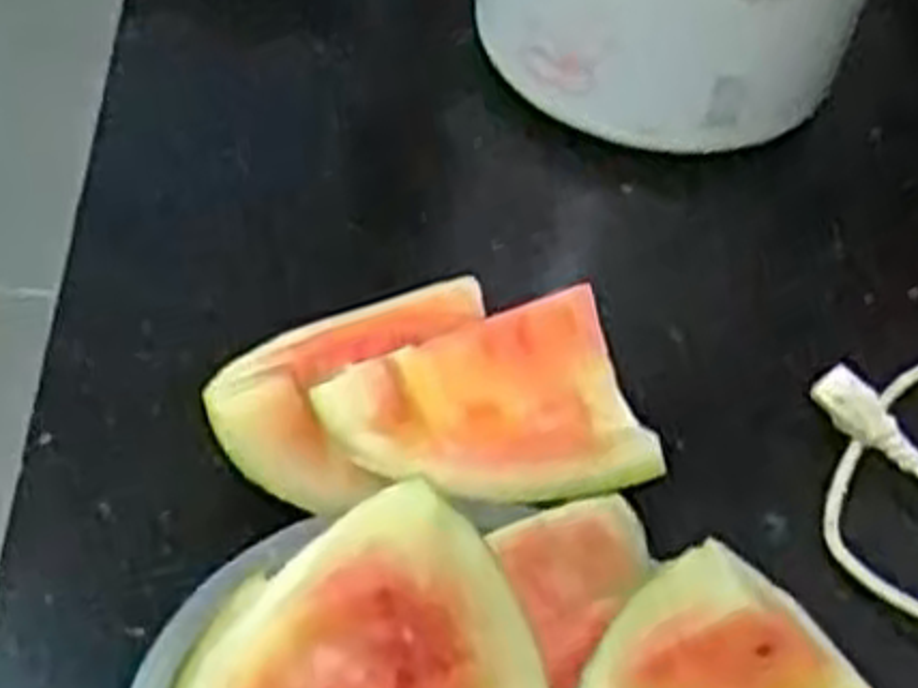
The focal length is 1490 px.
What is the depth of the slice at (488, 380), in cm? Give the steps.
Edges: (328, 435), (606, 341)
Actual span ≈ 13.7 cm
Span in pixels = √((606 - 328)² + (435 - 341)²) = 293 px
Depth = focal length · actual span / span in pixels = 1490 · 13.7 / 293 = 69.7 cm
